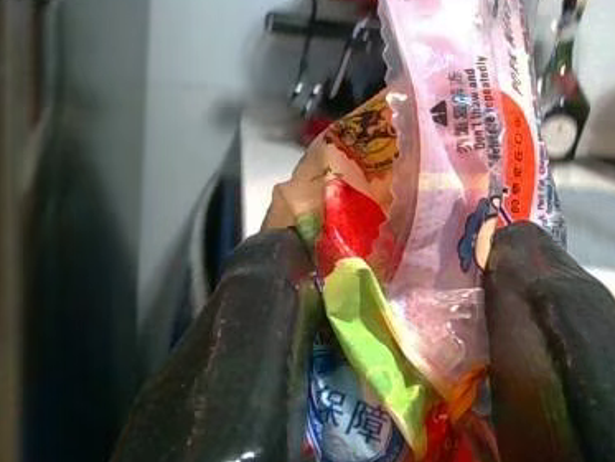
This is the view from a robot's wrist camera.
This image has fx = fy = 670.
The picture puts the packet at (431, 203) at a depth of 3.6 in.
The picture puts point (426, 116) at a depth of 3.6 in.
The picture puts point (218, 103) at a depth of 37.7 in.
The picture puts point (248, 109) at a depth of 38.0 in.
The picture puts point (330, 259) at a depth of 3.6 in.
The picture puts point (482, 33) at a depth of 3.8 in.
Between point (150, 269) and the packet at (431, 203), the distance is 37.9 in.
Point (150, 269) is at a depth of 40.1 in.
